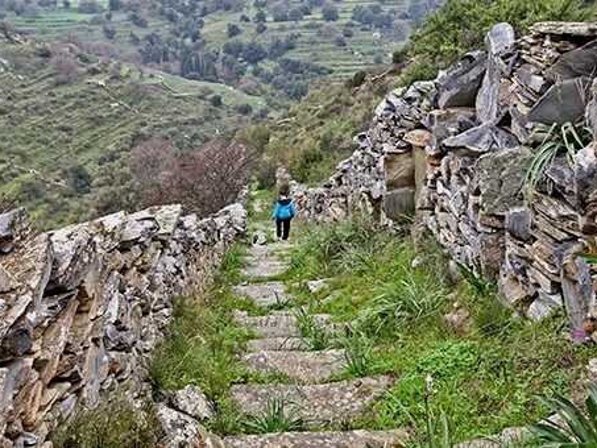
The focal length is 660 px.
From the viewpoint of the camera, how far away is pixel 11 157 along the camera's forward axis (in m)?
36.3

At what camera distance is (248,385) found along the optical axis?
206 inches

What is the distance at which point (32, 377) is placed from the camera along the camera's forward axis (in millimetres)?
2984

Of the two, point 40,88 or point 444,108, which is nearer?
point 444,108

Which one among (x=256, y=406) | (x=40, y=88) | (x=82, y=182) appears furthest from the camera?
(x=40, y=88)

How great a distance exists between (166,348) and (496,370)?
2518 mm

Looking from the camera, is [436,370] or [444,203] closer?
[436,370]

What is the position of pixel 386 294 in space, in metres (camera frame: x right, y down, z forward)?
(0.89, 0.71, 6.57)

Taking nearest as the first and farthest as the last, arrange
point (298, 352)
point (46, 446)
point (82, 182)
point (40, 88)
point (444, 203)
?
1. point (46, 446)
2. point (298, 352)
3. point (444, 203)
4. point (82, 182)
5. point (40, 88)

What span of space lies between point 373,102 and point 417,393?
929 inches

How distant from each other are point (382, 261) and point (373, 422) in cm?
397

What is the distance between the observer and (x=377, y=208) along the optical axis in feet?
33.3

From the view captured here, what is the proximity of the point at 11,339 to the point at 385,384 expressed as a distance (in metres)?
3.01

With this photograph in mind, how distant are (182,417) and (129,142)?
41084mm

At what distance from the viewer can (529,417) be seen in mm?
4067

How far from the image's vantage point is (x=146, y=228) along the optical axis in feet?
18.7

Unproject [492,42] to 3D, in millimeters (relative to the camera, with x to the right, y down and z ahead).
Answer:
(1952, -1826, 6552)

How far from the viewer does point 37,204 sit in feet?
92.4

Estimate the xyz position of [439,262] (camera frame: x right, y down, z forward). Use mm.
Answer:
(1525, 420, 7058)

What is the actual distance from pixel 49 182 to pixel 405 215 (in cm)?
2717

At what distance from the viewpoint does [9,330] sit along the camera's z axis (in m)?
2.81

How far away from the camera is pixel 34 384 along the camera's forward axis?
9.88 feet

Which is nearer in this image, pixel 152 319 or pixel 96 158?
pixel 152 319
